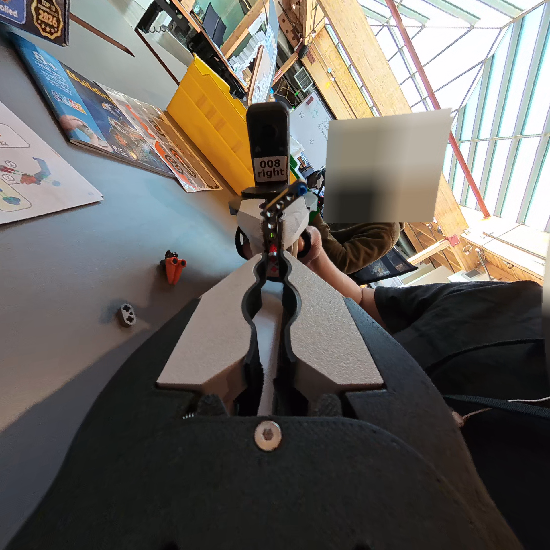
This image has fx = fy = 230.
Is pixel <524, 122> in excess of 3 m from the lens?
Yes
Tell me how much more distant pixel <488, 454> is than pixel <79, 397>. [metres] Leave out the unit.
0.084
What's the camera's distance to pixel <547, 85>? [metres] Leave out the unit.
4.263
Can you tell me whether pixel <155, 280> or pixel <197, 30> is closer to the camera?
pixel <155, 280>
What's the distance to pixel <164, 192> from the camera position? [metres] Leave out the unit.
0.278
